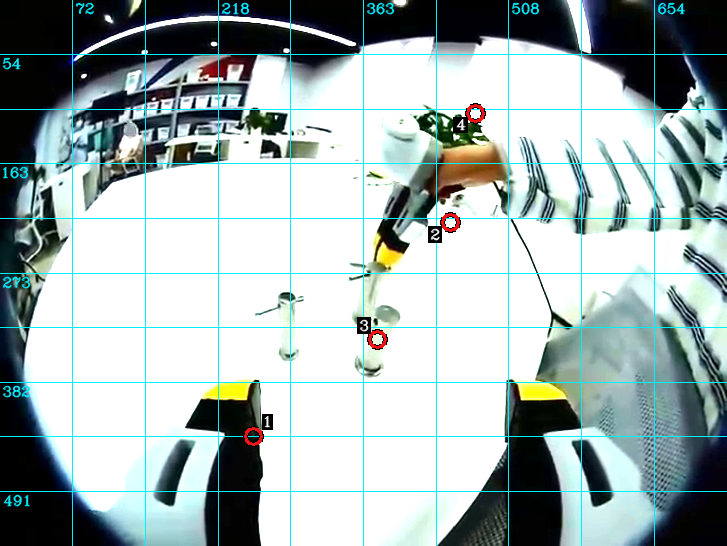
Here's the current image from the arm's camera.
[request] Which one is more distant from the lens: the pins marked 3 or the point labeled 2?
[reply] the point labeled 2
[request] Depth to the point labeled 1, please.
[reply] 6.6 cm
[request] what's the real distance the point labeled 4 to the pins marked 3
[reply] 279.2 cm
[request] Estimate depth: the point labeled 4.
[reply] 201.0 cm
